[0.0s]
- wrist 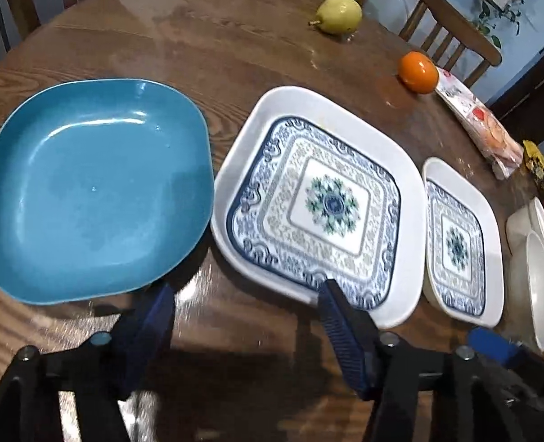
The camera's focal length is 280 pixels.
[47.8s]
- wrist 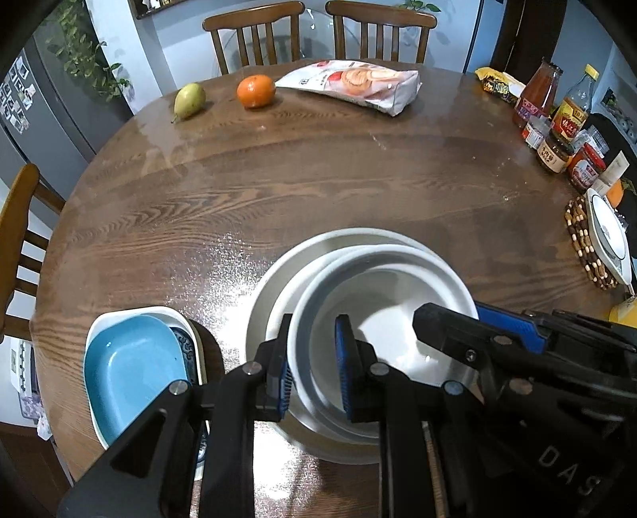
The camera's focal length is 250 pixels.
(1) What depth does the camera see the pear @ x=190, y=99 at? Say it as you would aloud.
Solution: Thirty centimetres
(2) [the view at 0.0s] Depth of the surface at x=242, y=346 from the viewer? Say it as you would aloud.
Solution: Thirteen centimetres
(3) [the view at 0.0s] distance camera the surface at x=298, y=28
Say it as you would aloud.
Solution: Twenty-eight centimetres
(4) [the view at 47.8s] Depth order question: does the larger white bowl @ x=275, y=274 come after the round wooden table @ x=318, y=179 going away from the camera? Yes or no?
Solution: No
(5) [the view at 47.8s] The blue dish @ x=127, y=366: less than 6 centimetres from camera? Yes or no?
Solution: No
